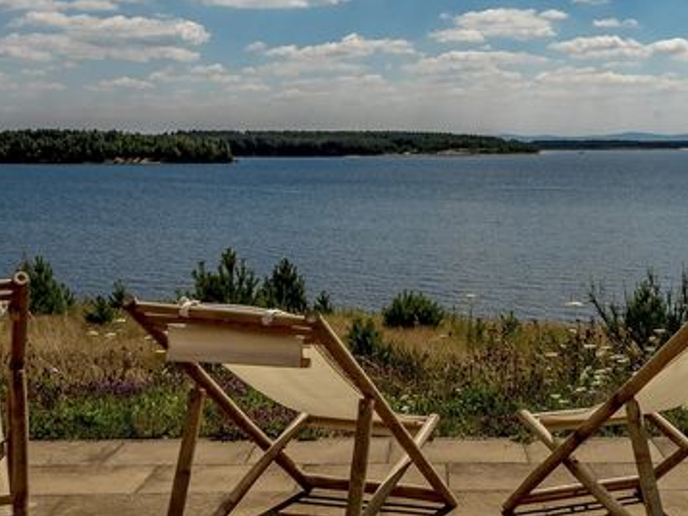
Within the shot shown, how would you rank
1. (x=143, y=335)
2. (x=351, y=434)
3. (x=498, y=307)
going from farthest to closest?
1. (x=498, y=307)
2. (x=143, y=335)
3. (x=351, y=434)

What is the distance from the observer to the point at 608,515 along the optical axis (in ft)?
15.1

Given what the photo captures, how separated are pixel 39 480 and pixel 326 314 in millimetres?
10956

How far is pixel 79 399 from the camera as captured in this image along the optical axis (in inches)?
278

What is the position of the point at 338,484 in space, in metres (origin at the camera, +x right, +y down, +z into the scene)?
(-0.03, 1.06, 4.98)

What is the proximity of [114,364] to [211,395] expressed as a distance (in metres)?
5.33

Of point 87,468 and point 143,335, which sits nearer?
point 87,468

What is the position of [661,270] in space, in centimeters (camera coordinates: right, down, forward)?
(980, 39, 3295)

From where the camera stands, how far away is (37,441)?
601 centimetres

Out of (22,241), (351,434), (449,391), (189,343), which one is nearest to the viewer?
(189,343)

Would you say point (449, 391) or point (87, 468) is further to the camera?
point (449, 391)

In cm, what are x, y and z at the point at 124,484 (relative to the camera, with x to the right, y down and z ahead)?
(-106, 109, 512)

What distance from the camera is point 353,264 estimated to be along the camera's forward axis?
1434 inches

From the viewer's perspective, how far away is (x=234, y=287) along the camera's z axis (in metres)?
14.1

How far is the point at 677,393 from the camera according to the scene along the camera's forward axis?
13.7ft

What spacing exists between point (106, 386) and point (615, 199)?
7414 centimetres

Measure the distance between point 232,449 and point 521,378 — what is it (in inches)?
107

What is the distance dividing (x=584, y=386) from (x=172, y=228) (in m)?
46.7

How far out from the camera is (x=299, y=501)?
491 centimetres

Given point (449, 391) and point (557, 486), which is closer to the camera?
point (557, 486)

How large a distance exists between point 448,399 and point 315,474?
1.88m

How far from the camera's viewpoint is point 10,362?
406cm

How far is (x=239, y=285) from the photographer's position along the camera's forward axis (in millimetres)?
14251
